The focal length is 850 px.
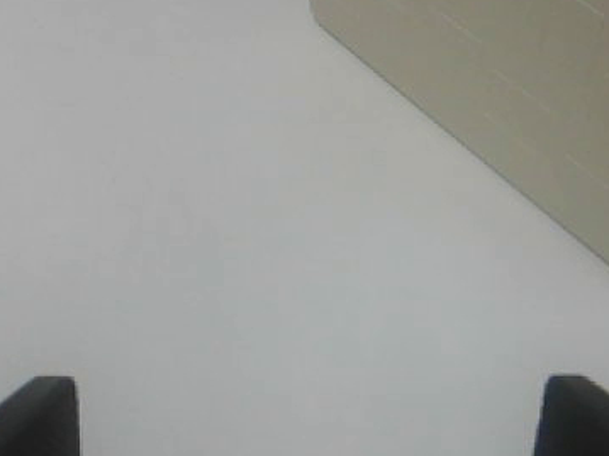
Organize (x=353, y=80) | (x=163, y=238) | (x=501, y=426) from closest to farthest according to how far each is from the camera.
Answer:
(x=501, y=426) < (x=163, y=238) < (x=353, y=80)

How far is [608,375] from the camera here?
0.40 m

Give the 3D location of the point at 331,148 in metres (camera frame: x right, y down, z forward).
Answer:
(0.016, -0.046, 0.487)

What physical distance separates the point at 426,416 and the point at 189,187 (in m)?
0.18

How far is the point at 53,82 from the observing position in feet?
1.72

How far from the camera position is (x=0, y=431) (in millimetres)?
98

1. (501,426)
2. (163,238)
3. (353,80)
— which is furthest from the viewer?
(353,80)

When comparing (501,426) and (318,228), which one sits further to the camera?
(318,228)

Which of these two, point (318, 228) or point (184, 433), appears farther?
point (318, 228)

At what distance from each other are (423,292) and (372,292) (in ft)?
0.08

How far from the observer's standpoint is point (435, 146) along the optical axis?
0.49 meters

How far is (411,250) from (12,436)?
0.36 m

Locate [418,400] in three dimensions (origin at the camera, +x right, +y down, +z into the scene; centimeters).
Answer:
(5.2, 7.9, 38.9)

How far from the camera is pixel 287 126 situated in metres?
0.50

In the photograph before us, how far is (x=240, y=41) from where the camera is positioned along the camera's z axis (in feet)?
1.79

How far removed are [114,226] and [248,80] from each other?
0.13 meters

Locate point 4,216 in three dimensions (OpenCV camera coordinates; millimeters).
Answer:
(-162, -6, 459)

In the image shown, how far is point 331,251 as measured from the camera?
44.2 cm

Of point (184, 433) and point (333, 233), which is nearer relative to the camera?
point (184, 433)

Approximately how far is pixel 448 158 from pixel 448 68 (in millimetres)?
54

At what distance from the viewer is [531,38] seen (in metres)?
0.38

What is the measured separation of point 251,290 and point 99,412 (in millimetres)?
94

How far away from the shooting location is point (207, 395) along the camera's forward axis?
1.288ft
